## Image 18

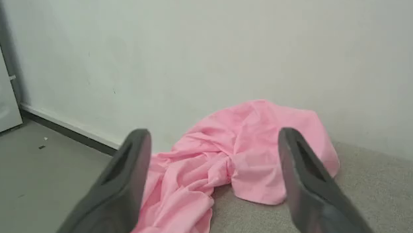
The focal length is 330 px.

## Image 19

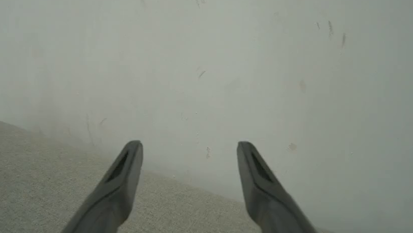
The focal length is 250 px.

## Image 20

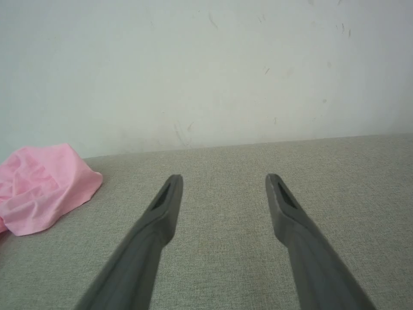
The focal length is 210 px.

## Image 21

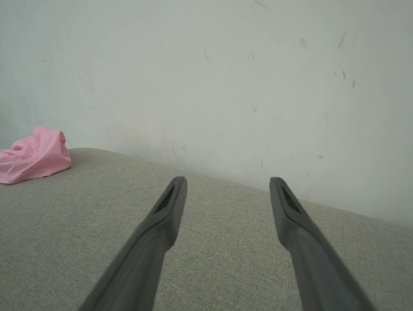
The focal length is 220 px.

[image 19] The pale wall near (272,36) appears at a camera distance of 33 cm.
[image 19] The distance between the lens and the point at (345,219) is 37 cm.
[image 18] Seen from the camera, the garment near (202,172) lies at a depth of 39 cm.
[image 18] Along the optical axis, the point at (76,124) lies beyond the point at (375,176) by 77 cm.
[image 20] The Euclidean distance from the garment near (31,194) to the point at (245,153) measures 34 cm.
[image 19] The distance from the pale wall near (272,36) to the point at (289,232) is 30 cm.
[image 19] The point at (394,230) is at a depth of 35 cm.
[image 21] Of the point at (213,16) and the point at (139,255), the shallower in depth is the point at (139,255).
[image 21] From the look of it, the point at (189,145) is 63 cm from the camera.
